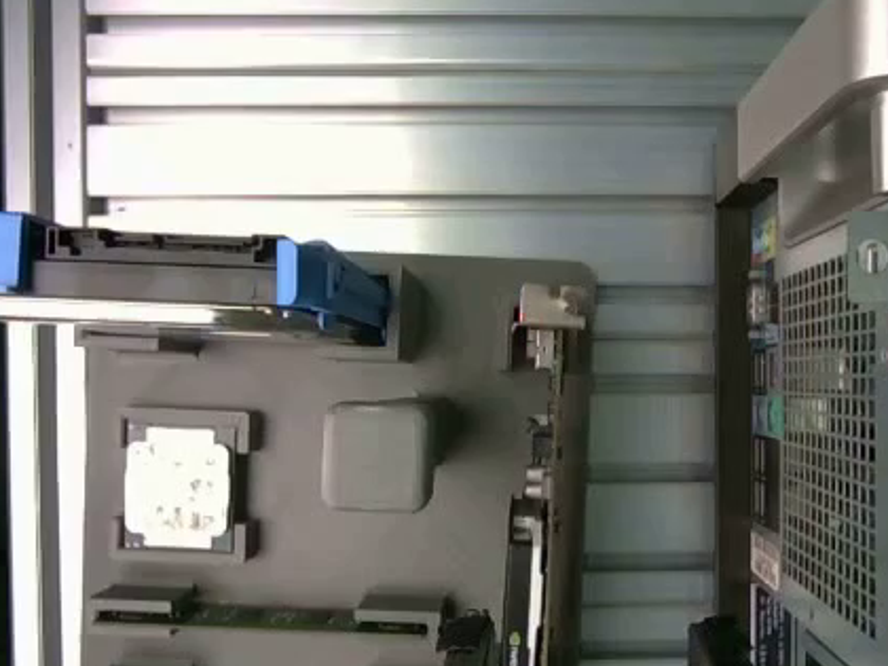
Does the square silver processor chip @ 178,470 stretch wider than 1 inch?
Yes
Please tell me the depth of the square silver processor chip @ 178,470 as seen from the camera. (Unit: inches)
13.6 inches
